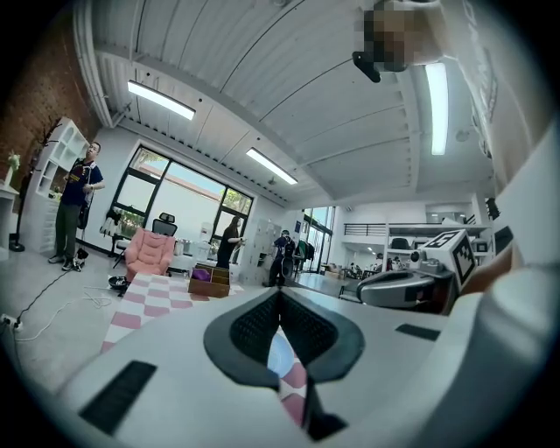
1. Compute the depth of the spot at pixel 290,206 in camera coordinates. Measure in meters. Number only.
4.726
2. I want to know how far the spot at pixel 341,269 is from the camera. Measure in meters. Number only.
5.603
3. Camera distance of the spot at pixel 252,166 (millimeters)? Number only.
3123
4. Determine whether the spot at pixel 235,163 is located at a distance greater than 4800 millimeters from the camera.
no
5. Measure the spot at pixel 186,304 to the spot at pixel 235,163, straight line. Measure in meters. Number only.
3.333
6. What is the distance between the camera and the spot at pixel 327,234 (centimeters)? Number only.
567.3
